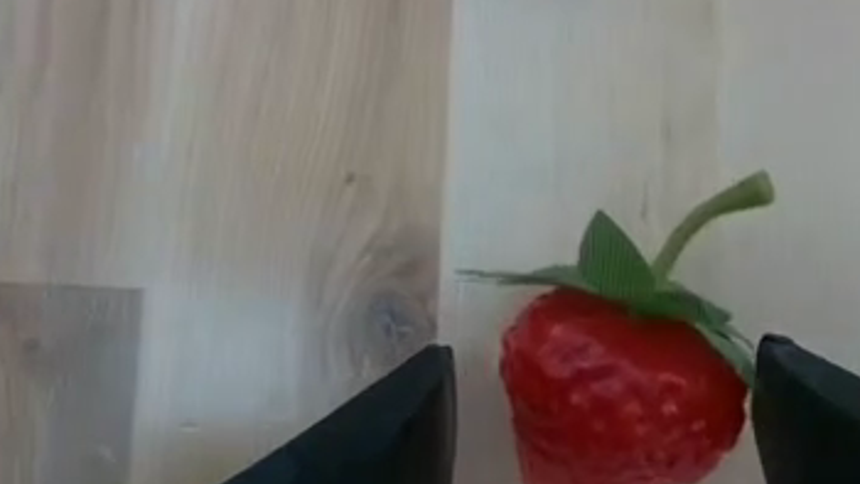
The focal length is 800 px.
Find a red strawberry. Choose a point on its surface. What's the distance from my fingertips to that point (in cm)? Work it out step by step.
Where the fingertips would meet: at (600, 378), depth ≈ 11.0 cm
Red strawberry: at (622, 409), depth ≈ 9.2 cm
Forward = object depth - fingertip depth = 9.2 - 11.0 = -1.8 cm
Right of the fingertips ≈ 0.1 cm
Down from the fingertips ≈ 0.1 cm
Total distance = sqrt(forward^2 + right^2 + down^2) = sqrt((-1.8)^2 + 0.1^2 + 0.1^2) = 1.8 cm
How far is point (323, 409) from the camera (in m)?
0.117
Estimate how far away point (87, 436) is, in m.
0.114
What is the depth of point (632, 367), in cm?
9.3
